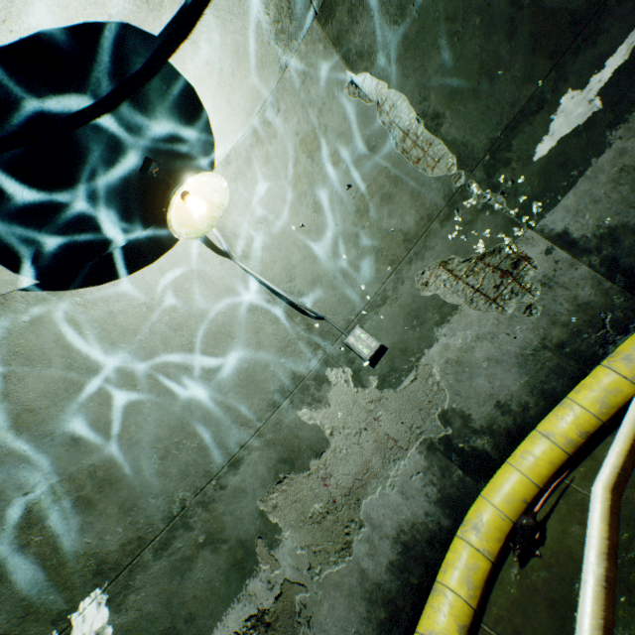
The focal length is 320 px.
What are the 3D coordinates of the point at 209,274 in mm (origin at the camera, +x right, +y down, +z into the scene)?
(-1110, -445, 3273)

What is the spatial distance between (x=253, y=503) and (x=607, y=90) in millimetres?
5707

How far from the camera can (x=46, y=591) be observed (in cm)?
231

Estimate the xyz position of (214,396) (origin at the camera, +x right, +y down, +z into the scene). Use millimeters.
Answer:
(-1142, 877, 3531)

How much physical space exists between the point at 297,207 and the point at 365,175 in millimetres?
896

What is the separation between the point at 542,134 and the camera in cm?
352

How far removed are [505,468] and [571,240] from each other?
2672 millimetres

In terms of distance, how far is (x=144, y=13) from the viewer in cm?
166

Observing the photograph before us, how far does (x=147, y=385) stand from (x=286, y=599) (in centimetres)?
243

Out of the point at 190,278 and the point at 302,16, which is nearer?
the point at 302,16

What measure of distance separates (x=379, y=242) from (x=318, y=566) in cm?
365

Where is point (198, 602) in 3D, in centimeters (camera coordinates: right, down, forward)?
(-103, 248, 276)

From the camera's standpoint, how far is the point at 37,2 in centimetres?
128

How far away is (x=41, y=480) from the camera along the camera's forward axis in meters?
2.44

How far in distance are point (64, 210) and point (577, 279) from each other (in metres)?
4.80

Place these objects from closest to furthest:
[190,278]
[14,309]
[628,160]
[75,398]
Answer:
[14,309], [75,398], [190,278], [628,160]

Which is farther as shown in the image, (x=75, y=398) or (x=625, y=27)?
(x=625, y=27)

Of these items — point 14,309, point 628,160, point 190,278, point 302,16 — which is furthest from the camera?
point 628,160

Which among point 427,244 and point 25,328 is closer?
point 25,328

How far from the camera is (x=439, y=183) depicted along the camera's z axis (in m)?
3.80

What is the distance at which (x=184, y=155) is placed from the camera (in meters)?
2.31

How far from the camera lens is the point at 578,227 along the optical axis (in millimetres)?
3555

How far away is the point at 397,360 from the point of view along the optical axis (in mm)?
4066
